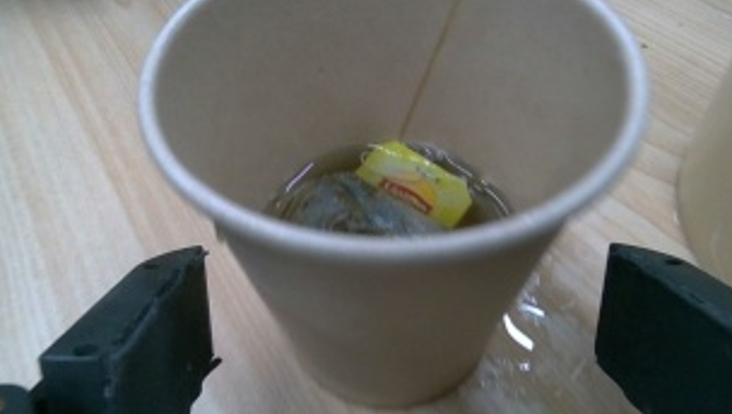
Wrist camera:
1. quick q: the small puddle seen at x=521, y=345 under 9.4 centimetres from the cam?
Nope.
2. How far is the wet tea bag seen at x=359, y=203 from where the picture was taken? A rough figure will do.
Around 12 centimetres.
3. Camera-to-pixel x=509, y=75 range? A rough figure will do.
Around 10 centimetres.
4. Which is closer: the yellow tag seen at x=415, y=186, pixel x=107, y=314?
Pixel x=107, y=314.
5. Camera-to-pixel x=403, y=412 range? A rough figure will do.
Around 13 centimetres.
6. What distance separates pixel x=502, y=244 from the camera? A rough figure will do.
Around 6 centimetres.
